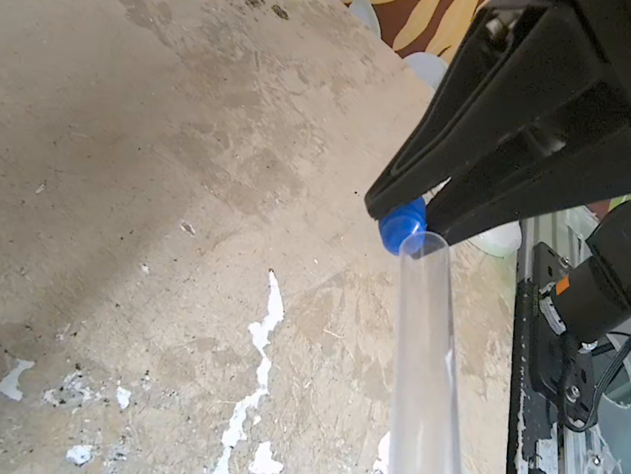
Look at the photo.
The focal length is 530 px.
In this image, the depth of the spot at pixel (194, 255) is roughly 31 cm.
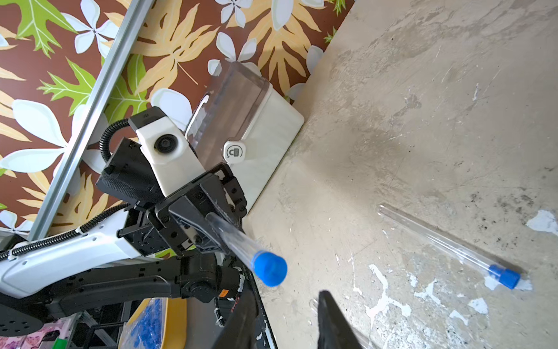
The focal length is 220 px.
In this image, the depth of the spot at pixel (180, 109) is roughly 60 cm.
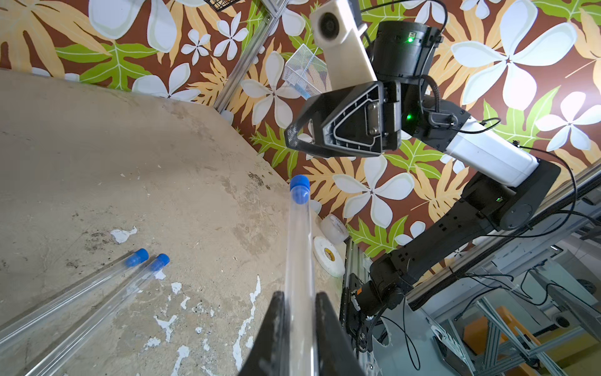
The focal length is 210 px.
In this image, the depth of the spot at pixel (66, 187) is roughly 28 cm.
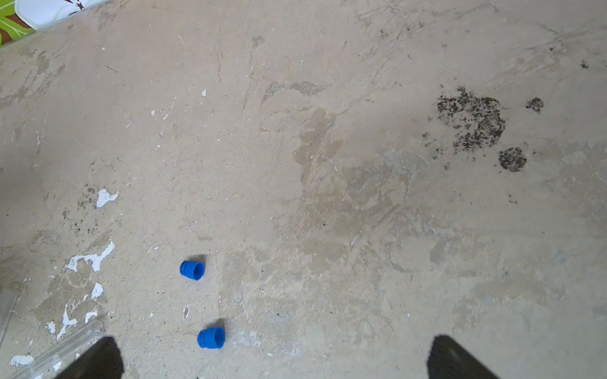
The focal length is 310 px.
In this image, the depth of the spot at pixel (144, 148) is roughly 35 cm.
